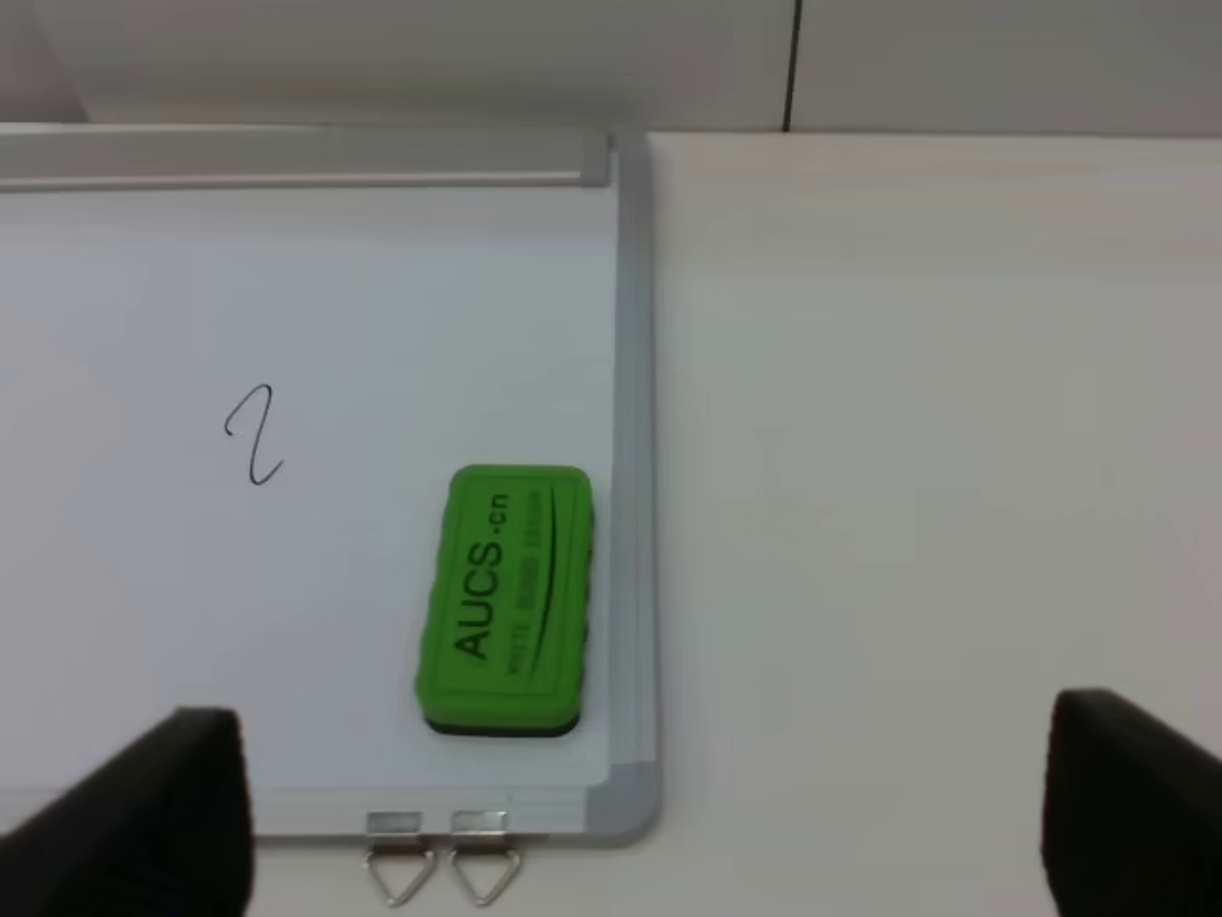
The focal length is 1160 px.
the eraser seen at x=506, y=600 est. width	58 millimeters
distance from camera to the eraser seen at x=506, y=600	434 millimeters
